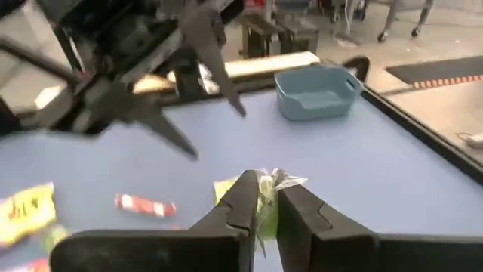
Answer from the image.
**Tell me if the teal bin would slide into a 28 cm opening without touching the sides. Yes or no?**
Yes

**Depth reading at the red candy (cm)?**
33

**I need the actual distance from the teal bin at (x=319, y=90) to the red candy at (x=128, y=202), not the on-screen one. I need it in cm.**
42

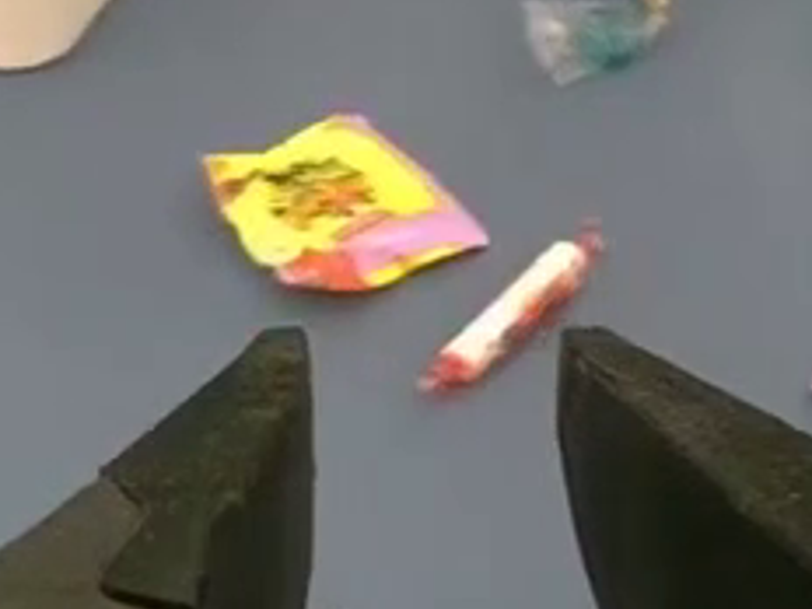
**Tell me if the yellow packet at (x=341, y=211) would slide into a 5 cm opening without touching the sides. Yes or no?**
No

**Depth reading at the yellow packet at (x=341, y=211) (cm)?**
38

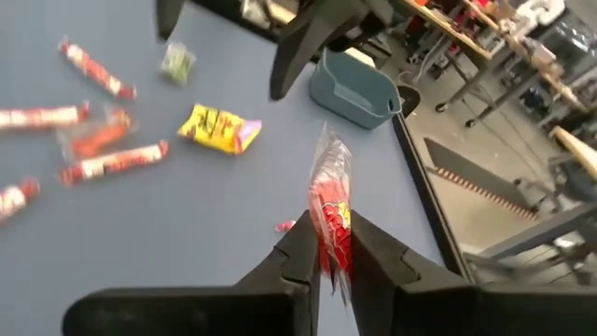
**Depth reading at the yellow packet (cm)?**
32

